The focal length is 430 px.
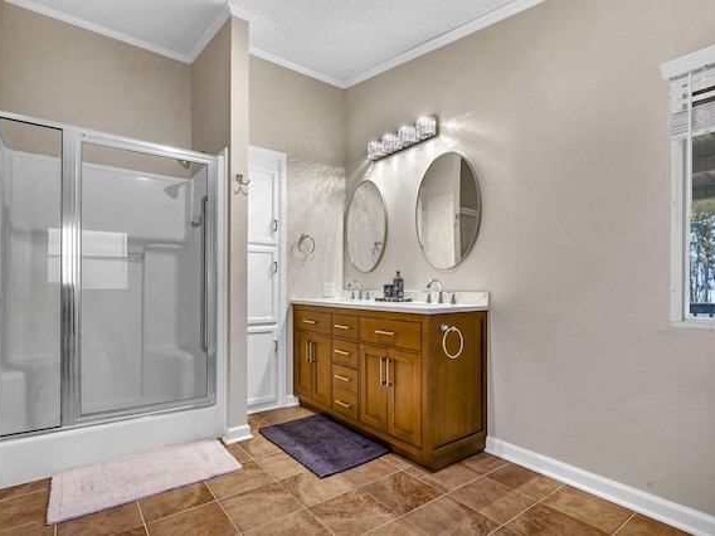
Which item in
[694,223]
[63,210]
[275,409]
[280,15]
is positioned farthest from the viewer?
[275,409]

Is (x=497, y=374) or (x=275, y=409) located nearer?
(x=497, y=374)

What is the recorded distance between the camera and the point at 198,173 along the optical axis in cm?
281

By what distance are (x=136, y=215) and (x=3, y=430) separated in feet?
4.23

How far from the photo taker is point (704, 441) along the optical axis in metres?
1.85

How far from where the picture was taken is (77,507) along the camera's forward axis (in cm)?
195

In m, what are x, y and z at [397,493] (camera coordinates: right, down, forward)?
(0.20, 1.12, 2.14)

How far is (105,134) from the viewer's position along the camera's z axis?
2.46 m

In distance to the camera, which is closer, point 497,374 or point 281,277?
point 497,374

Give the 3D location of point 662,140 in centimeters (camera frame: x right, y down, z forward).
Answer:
(140, -58, 199)

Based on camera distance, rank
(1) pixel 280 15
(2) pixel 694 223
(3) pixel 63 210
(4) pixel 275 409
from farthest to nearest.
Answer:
(4) pixel 275 409
(1) pixel 280 15
(3) pixel 63 210
(2) pixel 694 223

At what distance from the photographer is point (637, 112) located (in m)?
2.07

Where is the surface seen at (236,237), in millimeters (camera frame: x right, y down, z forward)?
(-792, -200, 2818)

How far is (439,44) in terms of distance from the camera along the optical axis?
303 cm

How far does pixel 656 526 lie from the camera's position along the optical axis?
1893 mm

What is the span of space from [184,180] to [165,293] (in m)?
0.73

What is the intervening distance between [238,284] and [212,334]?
0.37m

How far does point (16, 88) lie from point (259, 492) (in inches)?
115

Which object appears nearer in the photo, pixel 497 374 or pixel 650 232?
pixel 650 232

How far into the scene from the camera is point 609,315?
84.8 inches

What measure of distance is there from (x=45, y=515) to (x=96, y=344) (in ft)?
2.85

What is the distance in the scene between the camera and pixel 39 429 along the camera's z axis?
2.24 meters

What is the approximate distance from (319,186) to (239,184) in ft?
3.20
